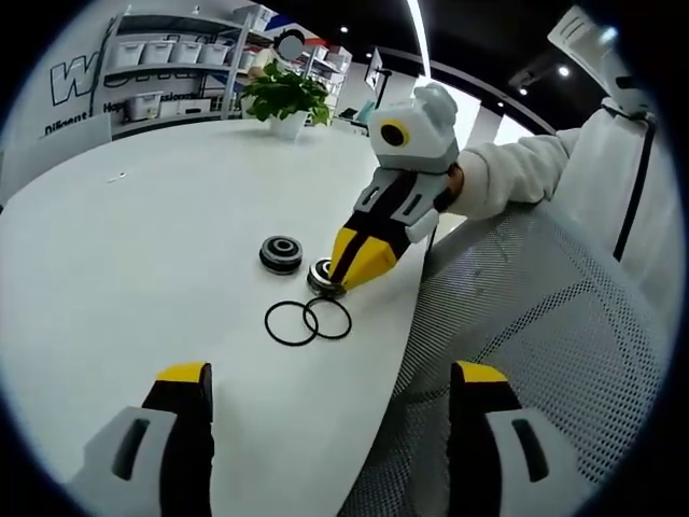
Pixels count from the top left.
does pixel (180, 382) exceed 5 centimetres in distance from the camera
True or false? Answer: true
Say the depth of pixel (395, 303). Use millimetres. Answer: around 232 millimetres
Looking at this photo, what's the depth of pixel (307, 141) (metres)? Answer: around 0.827 metres
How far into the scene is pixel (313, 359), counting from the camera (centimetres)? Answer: around 16.0 centimetres
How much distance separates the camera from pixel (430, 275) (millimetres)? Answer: around 326 millimetres
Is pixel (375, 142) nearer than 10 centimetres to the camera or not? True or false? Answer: false
